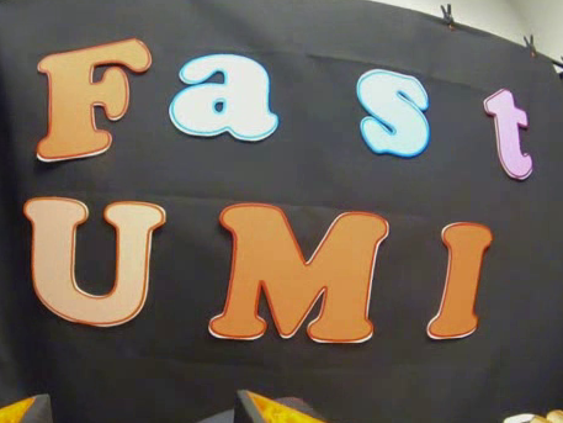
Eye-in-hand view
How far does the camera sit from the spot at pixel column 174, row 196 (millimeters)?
About 774 millimeters.

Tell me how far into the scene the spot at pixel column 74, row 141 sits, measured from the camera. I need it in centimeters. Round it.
Maybe 75 centimeters.

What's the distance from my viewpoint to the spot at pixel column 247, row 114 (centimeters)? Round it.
Approximately 83 centimeters.

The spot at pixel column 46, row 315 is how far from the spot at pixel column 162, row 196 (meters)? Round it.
Roughly 0.41 meters.

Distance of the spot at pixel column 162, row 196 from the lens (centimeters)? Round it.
About 77 centimeters.

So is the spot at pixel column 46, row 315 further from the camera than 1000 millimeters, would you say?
no

